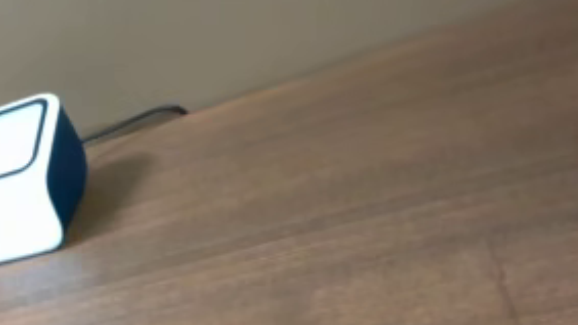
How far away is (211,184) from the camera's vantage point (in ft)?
1.679

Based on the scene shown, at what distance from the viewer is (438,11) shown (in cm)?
60.5

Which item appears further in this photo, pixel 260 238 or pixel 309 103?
pixel 309 103

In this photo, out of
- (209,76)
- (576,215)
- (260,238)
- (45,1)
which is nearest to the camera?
(576,215)

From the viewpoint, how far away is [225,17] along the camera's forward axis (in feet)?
1.940

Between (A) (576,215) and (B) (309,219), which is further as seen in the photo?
(B) (309,219)

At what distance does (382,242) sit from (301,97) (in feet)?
0.735

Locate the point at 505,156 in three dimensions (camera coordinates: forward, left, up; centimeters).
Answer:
(43.0, -12.8, 0.4)

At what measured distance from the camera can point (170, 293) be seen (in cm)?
41.4

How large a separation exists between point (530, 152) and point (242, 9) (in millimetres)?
278

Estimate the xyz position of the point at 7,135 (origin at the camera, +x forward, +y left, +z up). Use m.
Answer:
(0.524, 0.235, 0.021)

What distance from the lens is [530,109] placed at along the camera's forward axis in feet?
1.513

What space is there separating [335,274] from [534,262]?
10.0 centimetres

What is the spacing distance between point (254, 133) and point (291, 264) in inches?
7.06

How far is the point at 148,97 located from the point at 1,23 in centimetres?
15.4

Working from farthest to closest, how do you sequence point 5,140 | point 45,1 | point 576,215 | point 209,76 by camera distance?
1. point 209,76
2. point 45,1
3. point 5,140
4. point 576,215

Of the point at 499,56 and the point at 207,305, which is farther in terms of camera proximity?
the point at 499,56

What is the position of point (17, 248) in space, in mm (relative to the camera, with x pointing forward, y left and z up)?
(499, 214, -69)

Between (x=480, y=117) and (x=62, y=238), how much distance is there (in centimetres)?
31.7

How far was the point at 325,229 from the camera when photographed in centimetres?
42.2

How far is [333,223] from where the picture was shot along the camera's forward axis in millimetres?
423

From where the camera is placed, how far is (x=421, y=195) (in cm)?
42.1

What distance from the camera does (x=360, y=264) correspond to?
0.386 metres
